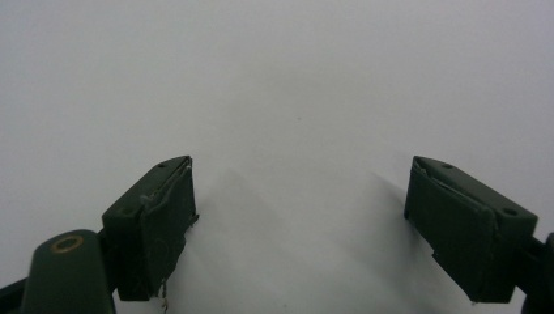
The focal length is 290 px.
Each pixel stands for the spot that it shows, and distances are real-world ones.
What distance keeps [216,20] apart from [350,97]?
8.8 cm

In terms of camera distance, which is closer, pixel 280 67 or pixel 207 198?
pixel 207 198

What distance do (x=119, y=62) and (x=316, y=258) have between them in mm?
131

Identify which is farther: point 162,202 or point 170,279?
point 170,279

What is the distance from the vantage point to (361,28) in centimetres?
15.5

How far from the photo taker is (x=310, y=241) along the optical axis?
0.328ft

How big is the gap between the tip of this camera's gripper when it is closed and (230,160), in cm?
2.8

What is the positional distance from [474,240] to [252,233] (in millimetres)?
66

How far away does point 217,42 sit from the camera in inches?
5.87

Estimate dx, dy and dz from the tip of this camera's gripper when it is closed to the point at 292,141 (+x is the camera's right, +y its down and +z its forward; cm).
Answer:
(-0.2, -1.3, 0.7)

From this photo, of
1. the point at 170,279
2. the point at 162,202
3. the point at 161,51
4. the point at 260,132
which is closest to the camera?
the point at 162,202

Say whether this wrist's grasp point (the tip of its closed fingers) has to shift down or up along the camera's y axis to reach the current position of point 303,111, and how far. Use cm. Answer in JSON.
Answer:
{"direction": "up", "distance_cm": 2.6}

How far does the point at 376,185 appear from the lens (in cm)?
11.0

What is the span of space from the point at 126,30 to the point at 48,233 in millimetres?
109

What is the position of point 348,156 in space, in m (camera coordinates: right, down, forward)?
(0.029, 0.000, 0.116)

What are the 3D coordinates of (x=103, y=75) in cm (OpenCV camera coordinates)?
(-8.4, -3.9, 13.7)

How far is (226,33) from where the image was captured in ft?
0.50

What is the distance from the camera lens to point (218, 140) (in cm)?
11.9

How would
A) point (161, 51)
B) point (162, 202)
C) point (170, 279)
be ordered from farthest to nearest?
1. point (161, 51)
2. point (170, 279)
3. point (162, 202)

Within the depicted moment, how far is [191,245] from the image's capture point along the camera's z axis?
99 mm

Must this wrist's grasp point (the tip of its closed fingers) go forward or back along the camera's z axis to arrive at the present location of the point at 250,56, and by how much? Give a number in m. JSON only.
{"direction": "forward", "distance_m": 0.031}

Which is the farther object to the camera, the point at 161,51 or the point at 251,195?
the point at 161,51

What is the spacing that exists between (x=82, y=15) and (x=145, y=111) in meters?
0.09

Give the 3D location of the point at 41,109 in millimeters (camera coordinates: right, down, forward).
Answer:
(-106, -21, 127)

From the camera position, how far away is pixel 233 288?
3.65 inches

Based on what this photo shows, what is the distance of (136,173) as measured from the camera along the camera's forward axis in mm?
112

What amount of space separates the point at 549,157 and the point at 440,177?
0.269 feet
